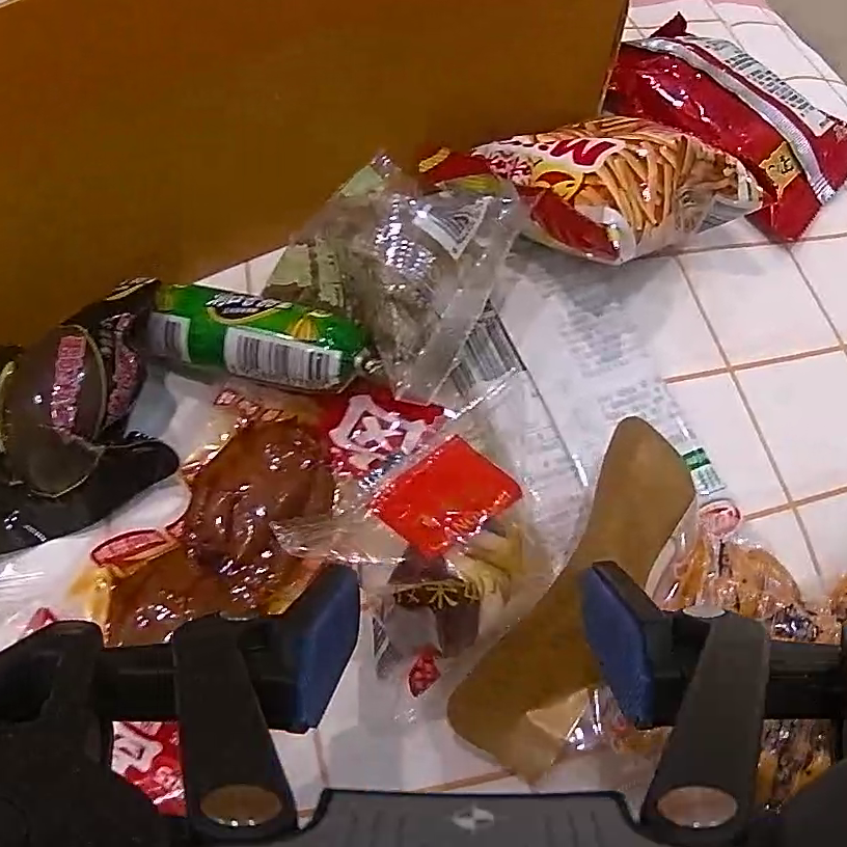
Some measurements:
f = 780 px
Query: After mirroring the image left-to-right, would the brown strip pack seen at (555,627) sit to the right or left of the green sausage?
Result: left
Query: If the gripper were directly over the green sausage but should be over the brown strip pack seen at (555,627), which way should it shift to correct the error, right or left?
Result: right
